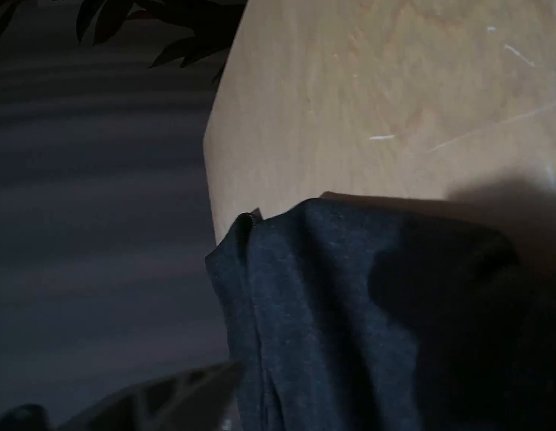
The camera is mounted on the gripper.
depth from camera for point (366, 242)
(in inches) 4.9 in.
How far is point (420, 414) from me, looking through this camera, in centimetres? 9.8 cm.
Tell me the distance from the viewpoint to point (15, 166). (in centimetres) 95.6 cm.
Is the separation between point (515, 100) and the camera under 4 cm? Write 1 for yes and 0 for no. 0
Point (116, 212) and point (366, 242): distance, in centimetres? 99.4 cm.
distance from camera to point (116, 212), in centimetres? 100.6 cm.
